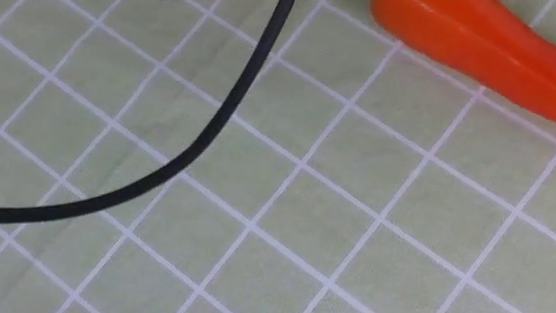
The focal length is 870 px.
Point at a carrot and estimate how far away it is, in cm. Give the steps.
Location: (436, 11)
Endpoints: (460, 72), (506, 7)
Span in the image = sqrt((506 - 460)^2 + (72 - 7)^2) = 80 px
Actual span: about 3.5 cm
Distance = focal length * actual span / span in the image = 870 * 3.5 / 80 = 38.1 cm
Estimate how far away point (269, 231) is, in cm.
42.2
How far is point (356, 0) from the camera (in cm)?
45.9
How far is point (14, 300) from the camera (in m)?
0.43
